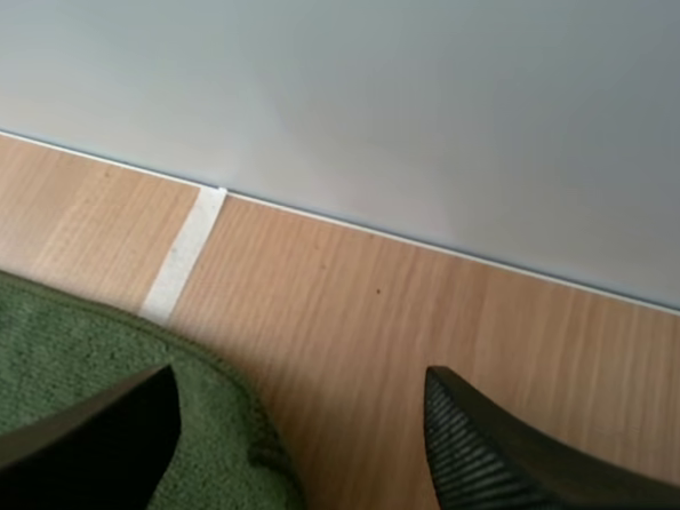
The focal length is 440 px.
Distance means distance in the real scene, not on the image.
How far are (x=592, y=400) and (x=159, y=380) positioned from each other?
0.115 meters

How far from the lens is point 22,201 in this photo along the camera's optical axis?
0.187m

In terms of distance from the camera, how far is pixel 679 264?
112 mm

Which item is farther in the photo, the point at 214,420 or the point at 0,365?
the point at 0,365

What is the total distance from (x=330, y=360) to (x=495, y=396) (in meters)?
0.050

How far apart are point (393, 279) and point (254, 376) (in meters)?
0.055

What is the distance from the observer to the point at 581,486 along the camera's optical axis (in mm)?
54

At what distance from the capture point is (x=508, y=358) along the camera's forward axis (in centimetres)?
12.8

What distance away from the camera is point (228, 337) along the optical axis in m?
0.148

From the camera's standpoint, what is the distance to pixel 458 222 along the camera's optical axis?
0.132 m

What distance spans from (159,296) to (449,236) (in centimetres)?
10.3

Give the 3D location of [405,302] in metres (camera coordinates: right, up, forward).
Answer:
(0.021, -0.015, 0.140)

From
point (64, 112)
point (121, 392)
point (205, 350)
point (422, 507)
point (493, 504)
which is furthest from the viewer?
point (64, 112)

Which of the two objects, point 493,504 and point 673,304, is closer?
point 493,504

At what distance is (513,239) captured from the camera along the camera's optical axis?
129 mm

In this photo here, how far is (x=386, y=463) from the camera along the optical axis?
0.126m

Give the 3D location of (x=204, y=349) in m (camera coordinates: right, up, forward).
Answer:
(-0.044, -0.031, 0.144)

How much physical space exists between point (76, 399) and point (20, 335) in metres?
0.037

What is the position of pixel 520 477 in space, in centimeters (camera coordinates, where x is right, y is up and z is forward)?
(2.5, -3.1, 5.9)

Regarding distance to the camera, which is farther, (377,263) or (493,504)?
(377,263)

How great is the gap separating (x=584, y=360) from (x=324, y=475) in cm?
8.3

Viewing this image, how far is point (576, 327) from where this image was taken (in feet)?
0.418

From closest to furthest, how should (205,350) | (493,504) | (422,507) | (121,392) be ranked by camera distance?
(493,504), (121,392), (422,507), (205,350)
